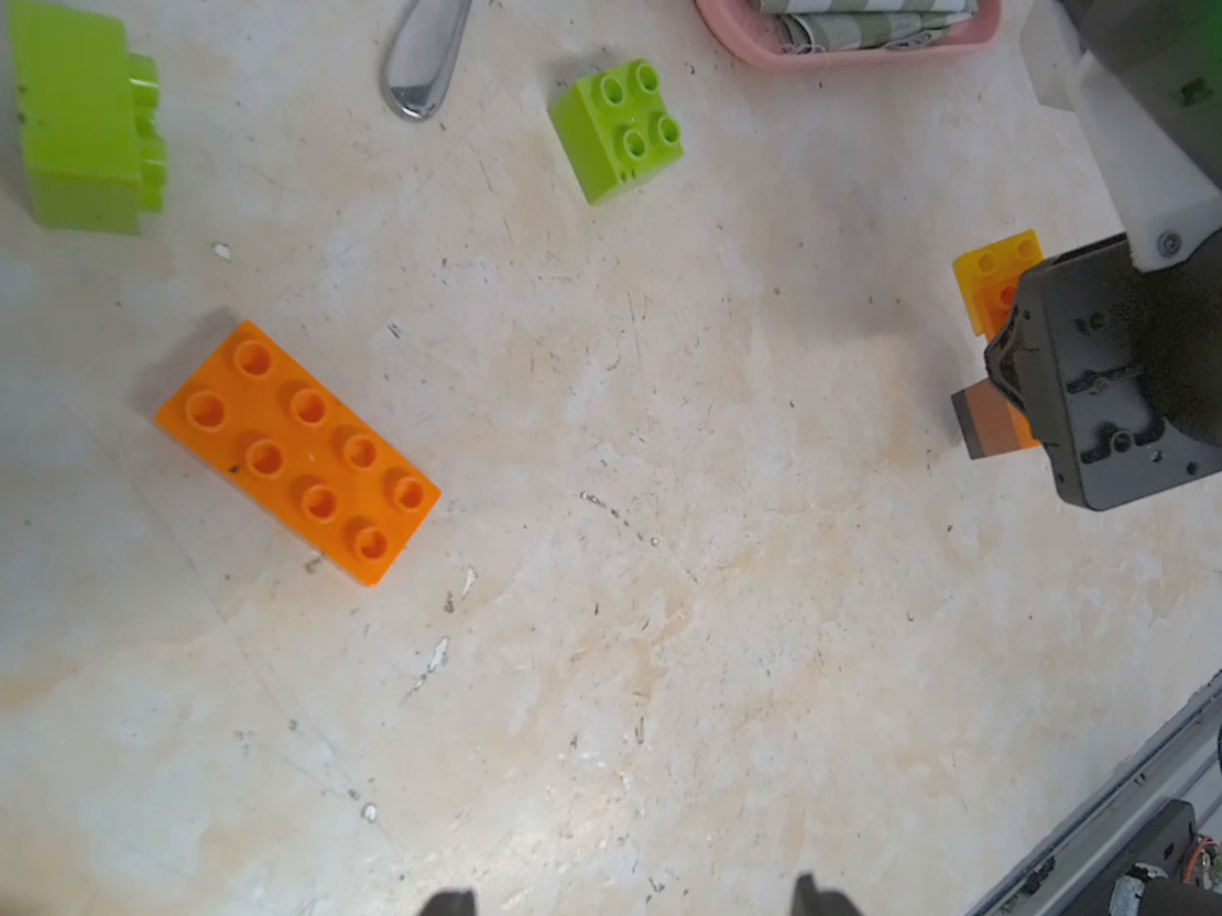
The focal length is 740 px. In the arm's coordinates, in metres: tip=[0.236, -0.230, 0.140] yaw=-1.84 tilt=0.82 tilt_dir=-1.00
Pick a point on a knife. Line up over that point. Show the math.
Knife: pixel (427, 44)
Where the gripper would land: (342, 741)
Gap right in the image ~ 0.015 m
Gap up in the image ~ 0.187 m
Image right, in the arm's axes = (cos(yaw), sin(yaw)) = (cos(-1.84), sin(-1.84)) = (-0.266, -0.964)
Image up, in the arm's axes = (-sin(yaw), cos(yaw)) = (0.964, -0.266)
Move = gap right * image right + gap up * image up = 0.015 * (-0.266, -0.964) + 0.187 * (0.964, -0.266) = (0.176, -0.064) m
Target = tip + move = (0.236, -0.230) + (0.176, -0.064) = (0.412, -0.294) m
Length of the move = sqrt(0.176**2 + (-0.064)**2) = 0.187 m
Already lined up (within 0.02 m)? 0.187 >= 0.02, so no
